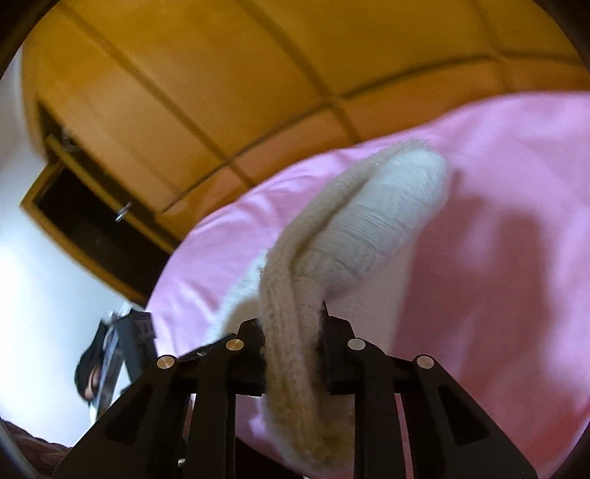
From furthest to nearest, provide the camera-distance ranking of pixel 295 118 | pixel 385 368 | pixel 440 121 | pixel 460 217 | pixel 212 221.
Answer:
pixel 212 221, pixel 295 118, pixel 440 121, pixel 460 217, pixel 385 368

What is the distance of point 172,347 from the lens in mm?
481

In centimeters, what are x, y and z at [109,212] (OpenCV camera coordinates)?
(-148.3, -28.5, 137.2)

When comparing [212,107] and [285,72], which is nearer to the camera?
[285,72]

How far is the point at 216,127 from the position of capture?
0.512m

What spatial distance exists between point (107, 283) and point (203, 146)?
1.746 m

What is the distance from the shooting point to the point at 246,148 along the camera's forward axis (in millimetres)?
555

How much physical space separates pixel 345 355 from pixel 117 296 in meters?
2.414

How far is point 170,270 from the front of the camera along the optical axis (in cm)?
75.6

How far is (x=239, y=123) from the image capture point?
1.601 feet

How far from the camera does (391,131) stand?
0.394 metres

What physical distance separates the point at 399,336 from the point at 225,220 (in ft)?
1.983

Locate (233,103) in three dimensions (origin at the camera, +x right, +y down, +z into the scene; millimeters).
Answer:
(-142, -332, 438)

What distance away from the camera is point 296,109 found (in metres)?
0.420

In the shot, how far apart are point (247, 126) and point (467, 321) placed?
0.563 m

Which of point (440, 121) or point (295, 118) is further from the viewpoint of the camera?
point (295, 118)

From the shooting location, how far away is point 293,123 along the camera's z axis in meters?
0.454

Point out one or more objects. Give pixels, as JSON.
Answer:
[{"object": "white wall", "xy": [37, 276]}, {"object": "pink sheet", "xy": [498, 184]}]
